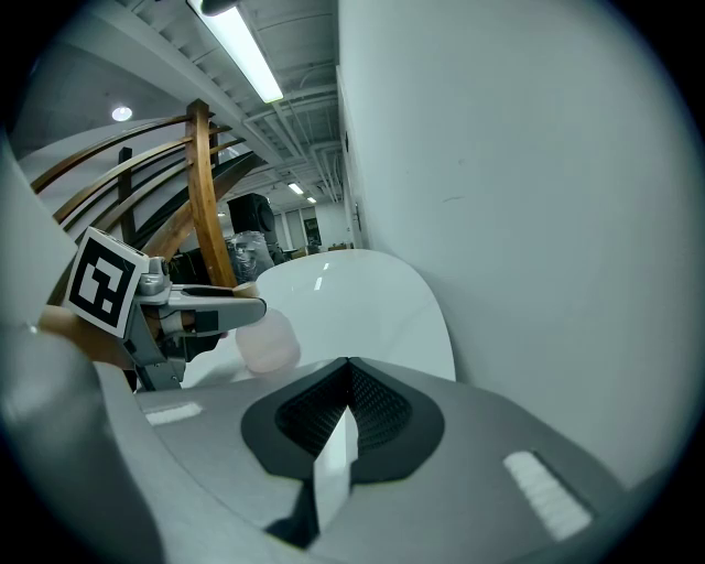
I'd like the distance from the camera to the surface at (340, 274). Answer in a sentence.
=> The surface at (340, 274) is at a depth of 52.0 cm.
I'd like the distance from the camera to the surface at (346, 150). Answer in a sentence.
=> The surface at (346, 150) is at a depth of 152.1 cm.
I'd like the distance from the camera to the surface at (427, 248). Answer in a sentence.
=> The surface at (427, 248) is at a depth of 34.0 cm.
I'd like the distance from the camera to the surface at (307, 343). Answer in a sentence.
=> The surface at (307, 343) is at a depth of 23.5 cm.
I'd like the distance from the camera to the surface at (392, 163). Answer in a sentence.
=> The surface at (392, 163) is at a depth of 43.0 cm.
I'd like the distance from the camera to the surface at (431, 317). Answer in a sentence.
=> The surface at (431, 317) is at a depth of 23.5 cm.
